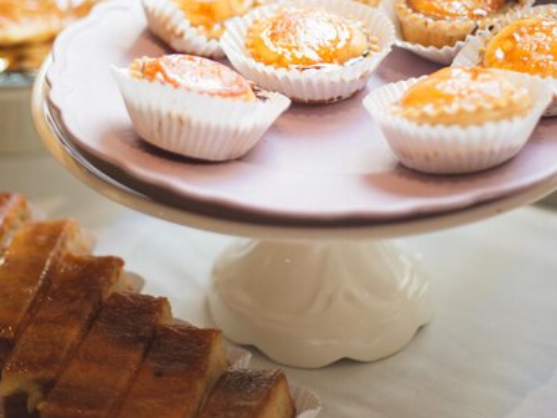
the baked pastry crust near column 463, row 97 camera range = 74.2 cm.
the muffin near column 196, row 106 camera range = 73.8 cm.
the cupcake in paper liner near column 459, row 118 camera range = 73.4 cm.
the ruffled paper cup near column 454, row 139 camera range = 72.7 cm.
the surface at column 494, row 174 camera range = 74.0 cm.
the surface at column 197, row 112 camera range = 73.8 cm.
